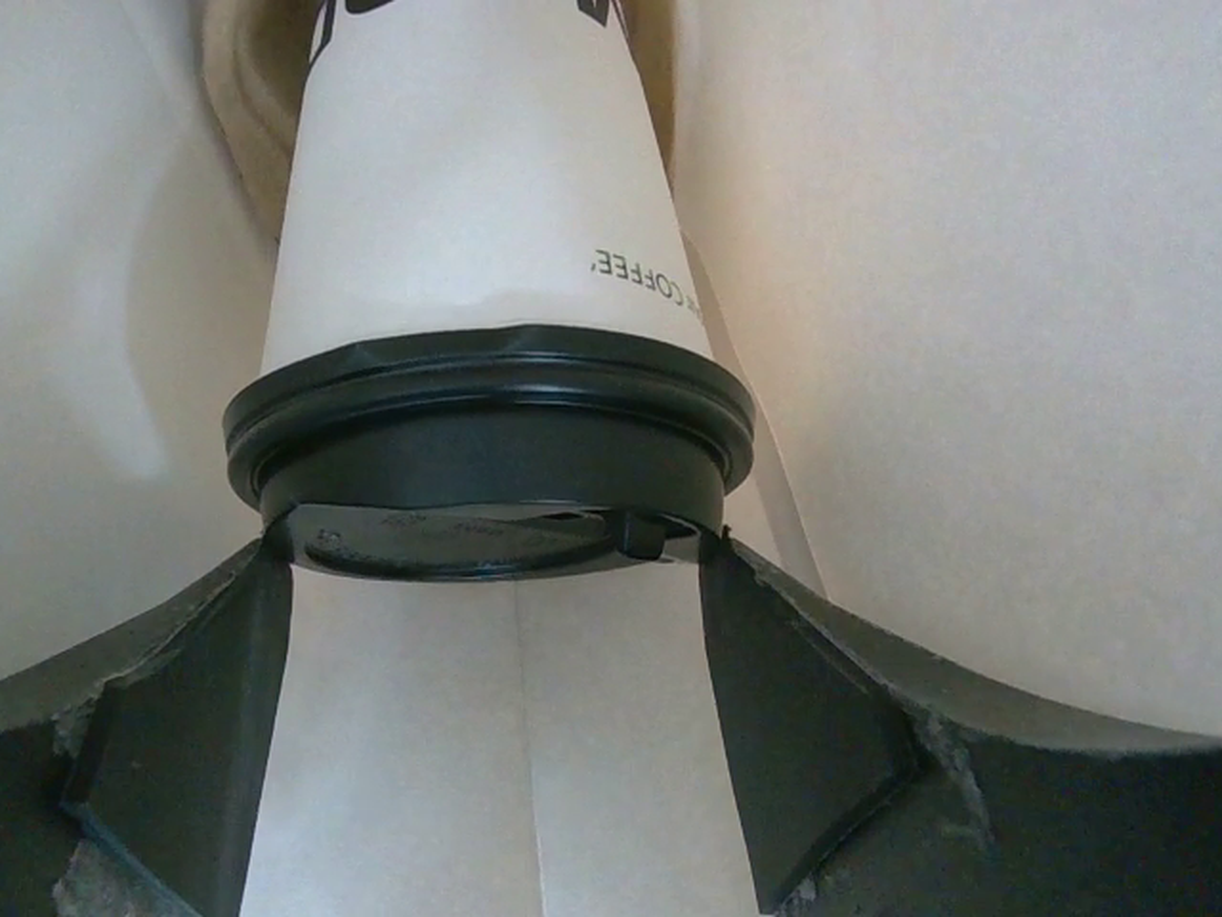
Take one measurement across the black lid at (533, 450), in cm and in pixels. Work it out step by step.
True span ≈ 8.6 cm
Edges: (229, 472), (751, 435)
Span in pixels = √((751 - 229)² + (472 - 435)²) = 523 px
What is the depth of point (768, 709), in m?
0.111
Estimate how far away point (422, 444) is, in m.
0.117
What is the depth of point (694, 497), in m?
0.127
